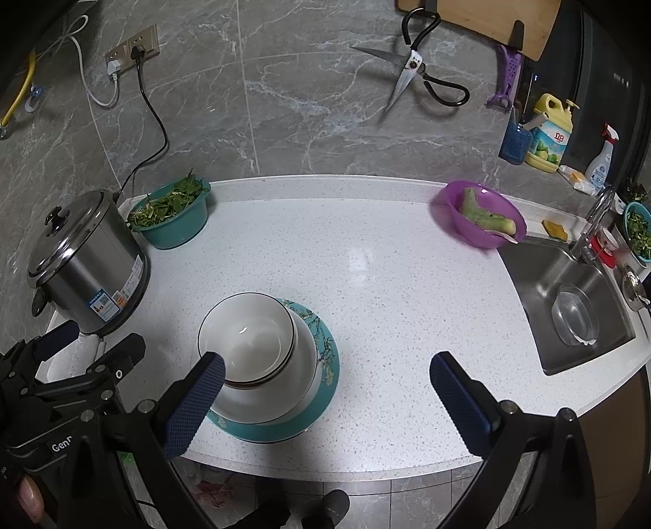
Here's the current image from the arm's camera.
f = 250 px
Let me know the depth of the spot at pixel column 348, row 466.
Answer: The camera is 250 mm from the spot at pixel column 348, row 466.
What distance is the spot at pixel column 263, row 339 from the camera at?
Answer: Roughly 296 mm from the viewpoint.
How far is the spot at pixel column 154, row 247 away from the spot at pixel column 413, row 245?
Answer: roughly 590 mm
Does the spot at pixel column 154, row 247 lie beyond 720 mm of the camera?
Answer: No.
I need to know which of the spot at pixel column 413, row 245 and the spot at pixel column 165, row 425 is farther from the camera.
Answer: The spot at pixel column 413, row 245 is the more distant one.
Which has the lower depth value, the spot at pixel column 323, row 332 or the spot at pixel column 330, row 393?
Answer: The spot at pixel column 330, row 393 is in front.
